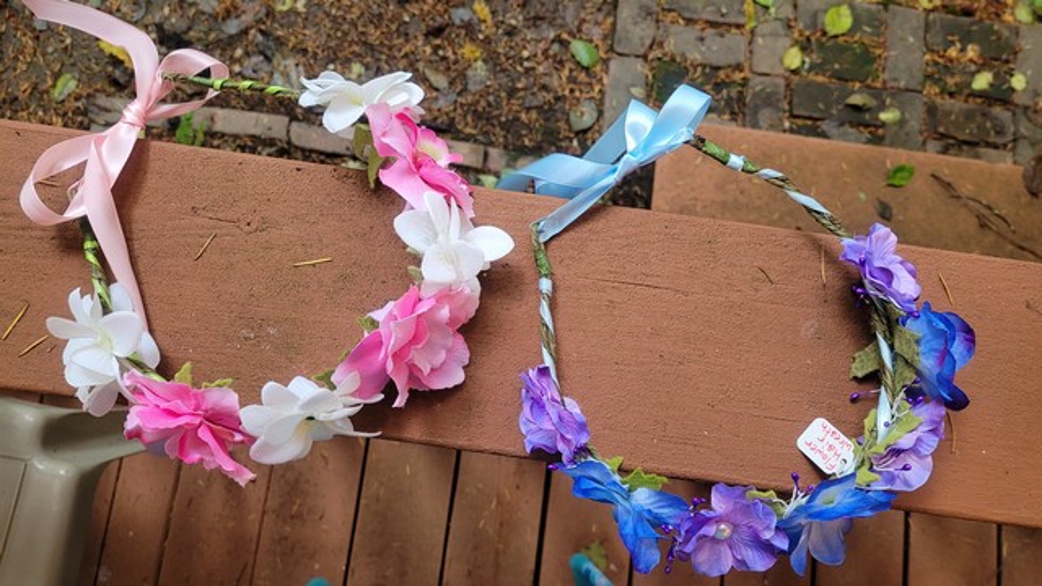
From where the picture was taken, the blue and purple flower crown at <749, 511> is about 26.1 in away.
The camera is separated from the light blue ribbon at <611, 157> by 30.2 in.
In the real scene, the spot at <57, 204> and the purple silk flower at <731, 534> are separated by 15.8 in, point to point.
